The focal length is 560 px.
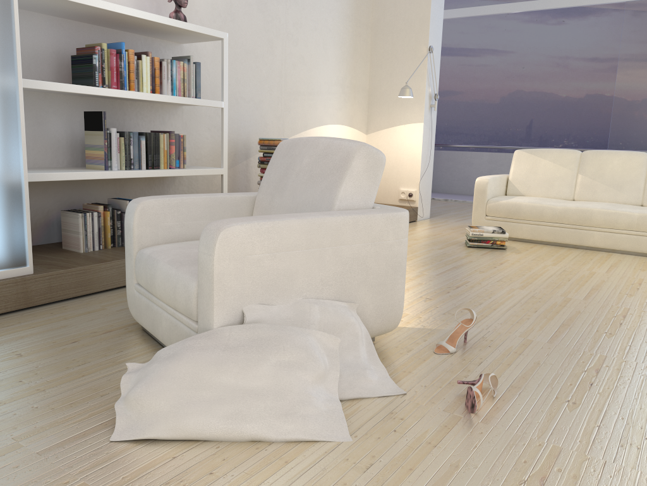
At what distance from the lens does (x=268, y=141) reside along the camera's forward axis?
4.59 metres

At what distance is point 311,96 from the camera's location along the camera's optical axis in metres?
5.56

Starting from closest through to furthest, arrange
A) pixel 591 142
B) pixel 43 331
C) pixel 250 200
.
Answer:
pixel 43 331
pixel 250 200
pixel 591 142

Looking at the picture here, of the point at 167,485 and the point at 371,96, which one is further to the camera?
the point at 371,96

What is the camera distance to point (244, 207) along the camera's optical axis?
105 inches

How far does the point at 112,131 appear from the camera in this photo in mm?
3284

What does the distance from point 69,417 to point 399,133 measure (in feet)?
17.1

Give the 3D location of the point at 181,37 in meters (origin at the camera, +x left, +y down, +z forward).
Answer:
(0.98, -1.42, 3.87)

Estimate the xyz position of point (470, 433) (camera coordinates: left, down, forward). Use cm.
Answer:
(-44, 57, 166)

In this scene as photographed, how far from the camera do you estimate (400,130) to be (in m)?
6.30

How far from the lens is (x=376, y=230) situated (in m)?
2.14

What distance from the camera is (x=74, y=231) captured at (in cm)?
324

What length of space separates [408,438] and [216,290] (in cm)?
73

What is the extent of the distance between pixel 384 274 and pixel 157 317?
91cm

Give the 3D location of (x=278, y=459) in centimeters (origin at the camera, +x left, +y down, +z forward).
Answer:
(12, 58, 149)

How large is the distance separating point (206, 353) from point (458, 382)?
870 millimetres

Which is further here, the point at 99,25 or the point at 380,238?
the point at 99,25

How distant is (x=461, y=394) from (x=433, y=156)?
4.85 metres

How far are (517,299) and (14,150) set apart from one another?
269 centimetres

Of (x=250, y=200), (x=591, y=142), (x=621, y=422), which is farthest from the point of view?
(x=591, y=142)

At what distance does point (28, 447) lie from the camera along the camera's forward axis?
151 cm

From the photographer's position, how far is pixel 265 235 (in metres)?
1.85

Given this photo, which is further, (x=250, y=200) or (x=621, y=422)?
(x=250, y=200)
